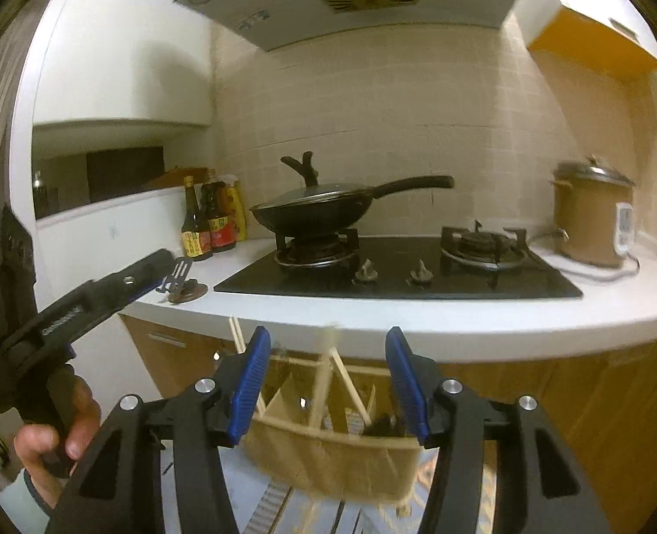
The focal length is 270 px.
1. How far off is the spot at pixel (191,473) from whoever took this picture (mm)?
44
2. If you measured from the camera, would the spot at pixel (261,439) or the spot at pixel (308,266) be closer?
spot at pixel (261,439)
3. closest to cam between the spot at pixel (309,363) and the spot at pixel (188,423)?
spot at pixel (188,423)
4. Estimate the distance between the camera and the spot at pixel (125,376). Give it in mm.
580
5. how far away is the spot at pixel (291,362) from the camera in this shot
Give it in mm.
247
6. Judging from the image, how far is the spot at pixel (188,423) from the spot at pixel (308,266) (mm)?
553
